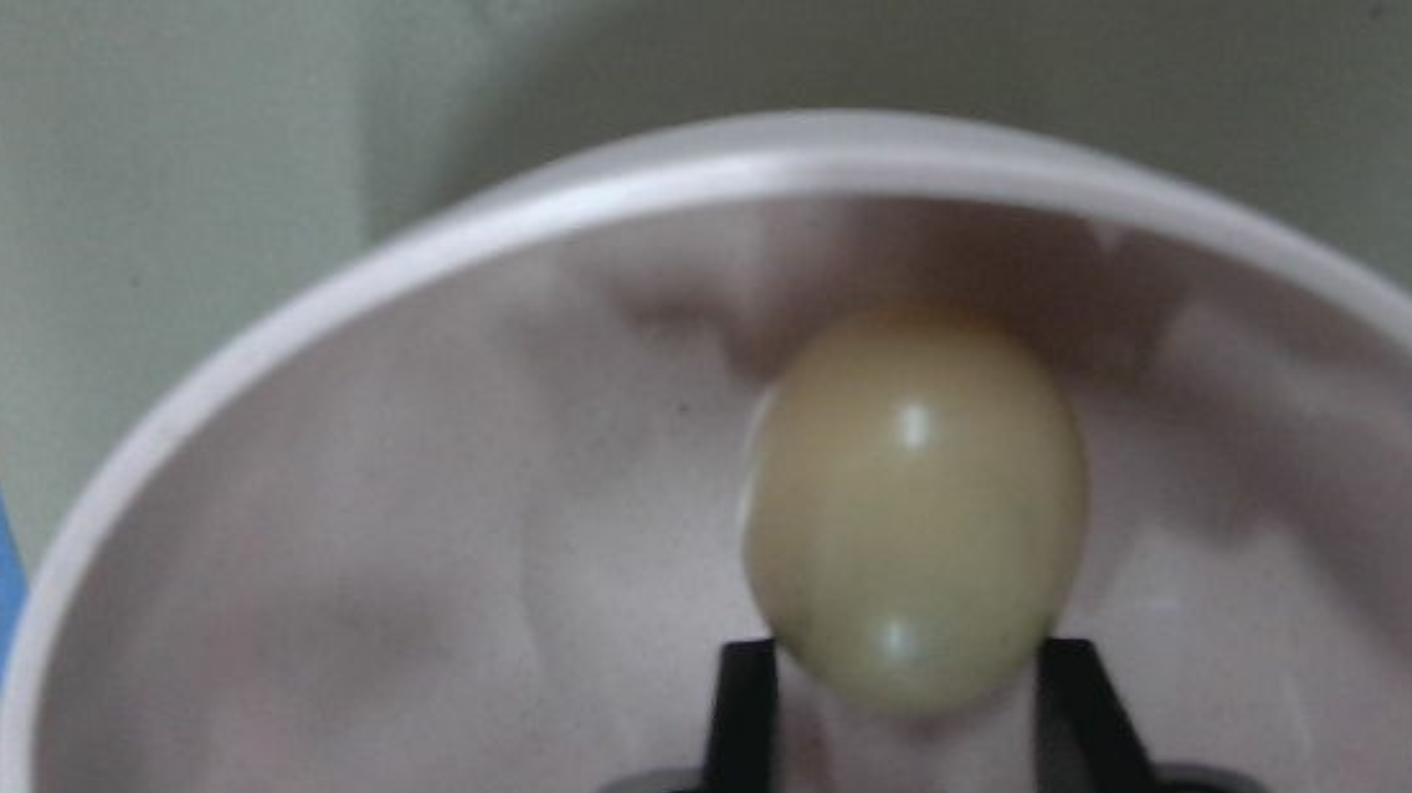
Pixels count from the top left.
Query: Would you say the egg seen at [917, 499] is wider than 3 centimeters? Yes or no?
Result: yes
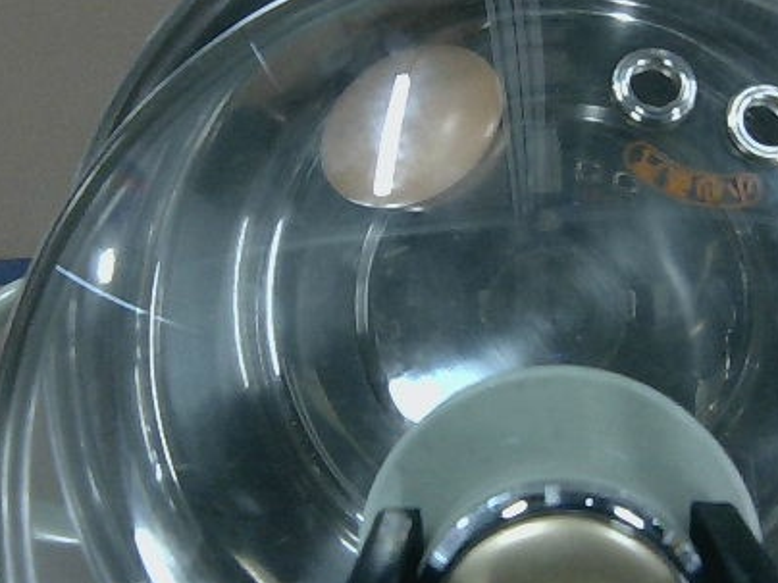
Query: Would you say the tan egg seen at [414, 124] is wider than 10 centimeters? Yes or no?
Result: no
